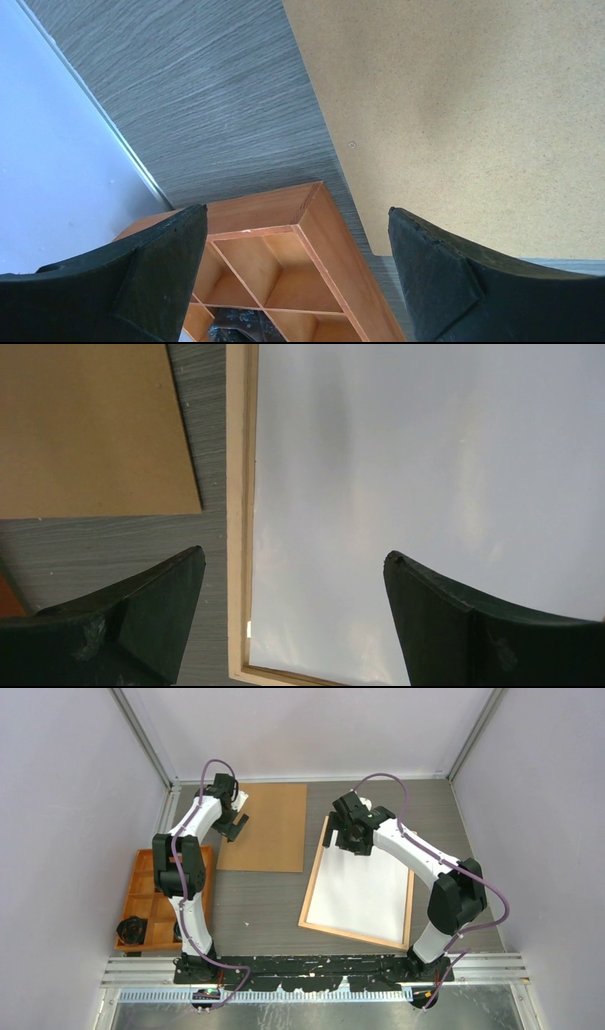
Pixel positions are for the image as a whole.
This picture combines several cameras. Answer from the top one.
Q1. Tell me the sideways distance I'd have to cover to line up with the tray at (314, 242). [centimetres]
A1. 1.1 centimeters right

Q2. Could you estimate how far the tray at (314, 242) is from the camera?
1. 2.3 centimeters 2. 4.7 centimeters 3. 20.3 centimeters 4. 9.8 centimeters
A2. 3.

